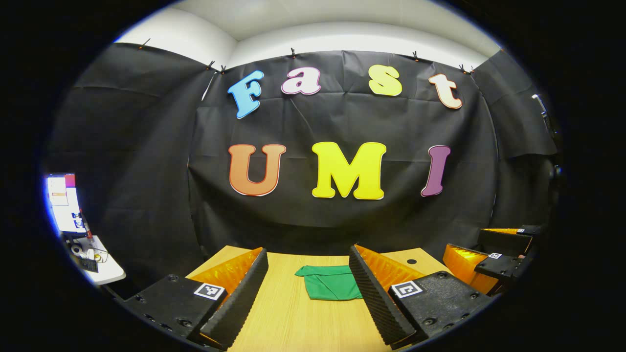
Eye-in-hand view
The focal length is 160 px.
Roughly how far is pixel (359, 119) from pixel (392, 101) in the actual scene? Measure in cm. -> 20.5 cm or so.
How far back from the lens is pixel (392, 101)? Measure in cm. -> Maybe 58.7 cm.
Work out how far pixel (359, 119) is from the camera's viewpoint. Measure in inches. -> Approximately 24.9 in.
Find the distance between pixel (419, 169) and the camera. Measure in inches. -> It's roughly 23.1 in from the lens.
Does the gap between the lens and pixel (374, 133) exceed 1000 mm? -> No.
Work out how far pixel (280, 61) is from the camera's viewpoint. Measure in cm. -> About 66.5 cm.
